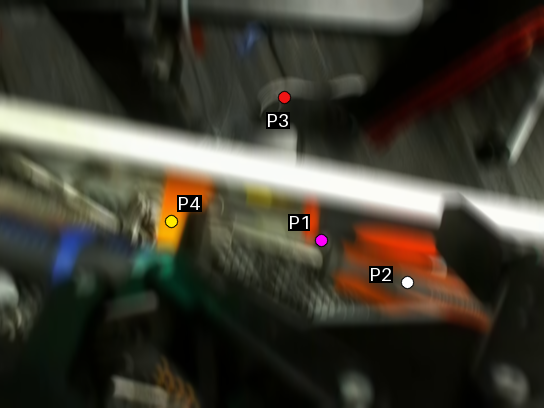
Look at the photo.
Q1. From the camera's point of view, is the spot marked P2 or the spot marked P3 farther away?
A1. The spot marked P3, it's more distant.

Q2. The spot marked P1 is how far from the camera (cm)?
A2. Estimated at 29.6 cm.

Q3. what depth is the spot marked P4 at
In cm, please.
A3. I'd say 28.4 cm.

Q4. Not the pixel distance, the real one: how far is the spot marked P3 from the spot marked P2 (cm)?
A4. That's roughly 88.5 cm.

